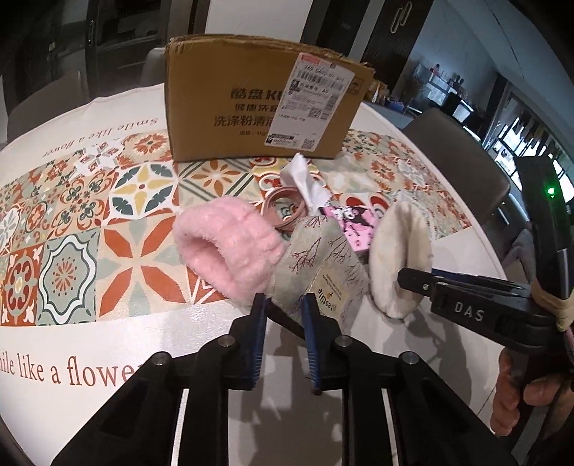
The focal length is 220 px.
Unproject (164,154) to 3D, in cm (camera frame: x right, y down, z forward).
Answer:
(-15.9, -11.9, 24.5)

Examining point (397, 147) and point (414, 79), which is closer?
point (397, 147)

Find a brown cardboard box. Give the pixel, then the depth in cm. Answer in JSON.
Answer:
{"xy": [266, 104], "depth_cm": 20.7}

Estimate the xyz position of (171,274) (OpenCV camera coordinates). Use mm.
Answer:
(-95, 26, 167)

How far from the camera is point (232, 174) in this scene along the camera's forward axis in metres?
0.248

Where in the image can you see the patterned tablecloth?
[72, 215]

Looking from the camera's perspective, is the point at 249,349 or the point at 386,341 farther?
the point at 386,341

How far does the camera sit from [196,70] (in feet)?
0.487

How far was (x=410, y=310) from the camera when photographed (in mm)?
171

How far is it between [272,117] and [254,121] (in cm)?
2.1

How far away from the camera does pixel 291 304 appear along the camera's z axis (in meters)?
0.118

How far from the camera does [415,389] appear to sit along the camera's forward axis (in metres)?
0.048

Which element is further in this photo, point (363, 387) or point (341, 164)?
point (341, 164)

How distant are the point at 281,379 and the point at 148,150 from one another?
314 millimetres

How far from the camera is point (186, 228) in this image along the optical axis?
0.142 metres

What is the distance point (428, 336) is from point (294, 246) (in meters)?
0.188

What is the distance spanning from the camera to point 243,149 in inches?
9.95

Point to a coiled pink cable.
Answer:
[283, 208]

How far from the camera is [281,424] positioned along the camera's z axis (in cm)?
12.2

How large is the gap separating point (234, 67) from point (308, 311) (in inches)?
8.59
